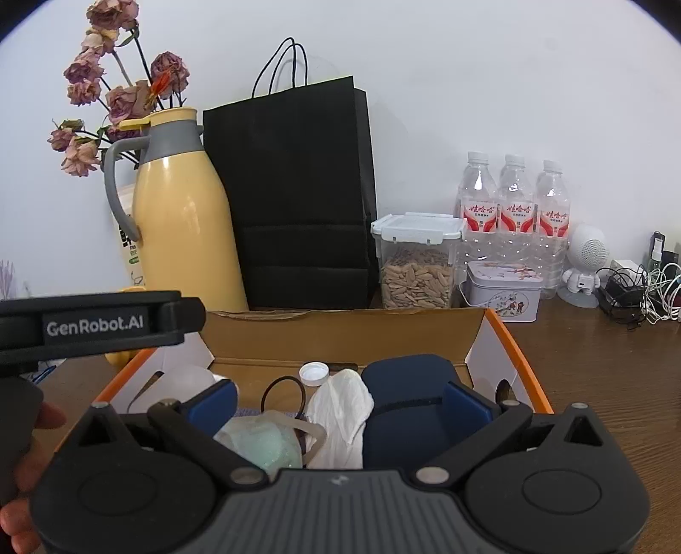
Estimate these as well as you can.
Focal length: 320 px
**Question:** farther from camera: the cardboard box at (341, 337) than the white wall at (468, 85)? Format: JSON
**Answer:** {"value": false}

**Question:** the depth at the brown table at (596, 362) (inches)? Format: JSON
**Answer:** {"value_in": 11}

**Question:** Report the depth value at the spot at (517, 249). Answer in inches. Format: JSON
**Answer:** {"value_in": 17}

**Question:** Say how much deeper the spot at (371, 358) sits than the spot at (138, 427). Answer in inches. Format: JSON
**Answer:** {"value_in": 10}

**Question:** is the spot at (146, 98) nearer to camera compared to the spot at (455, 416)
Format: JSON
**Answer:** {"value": false}

